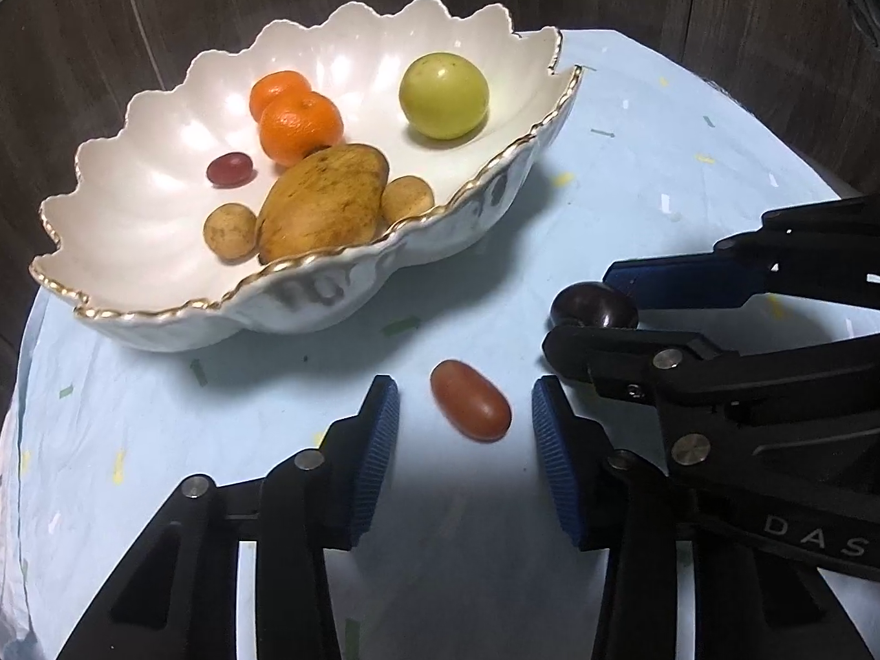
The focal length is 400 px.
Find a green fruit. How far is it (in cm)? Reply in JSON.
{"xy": [443, 94], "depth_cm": 18.1}
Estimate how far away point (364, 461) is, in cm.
7.9
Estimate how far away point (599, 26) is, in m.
0.391
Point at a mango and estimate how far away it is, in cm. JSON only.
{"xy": [323, 214], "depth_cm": 12.9}
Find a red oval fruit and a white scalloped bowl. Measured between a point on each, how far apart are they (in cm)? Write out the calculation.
Red oval fruit: at (470, 408), depth: about 11.3 cm
White scalloped bowl: at (147, 206), depth: about 18.0 cm
Offset across the image: about 21.0 cm
Depth offset = 18.0 - 11.3 = 6.7 cm
Total distance = sqrt(offset across the image^2 + depth offset^2) = sqrt(21.0^2 + 6.7^2) = 22.0 cm
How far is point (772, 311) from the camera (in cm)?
13.5
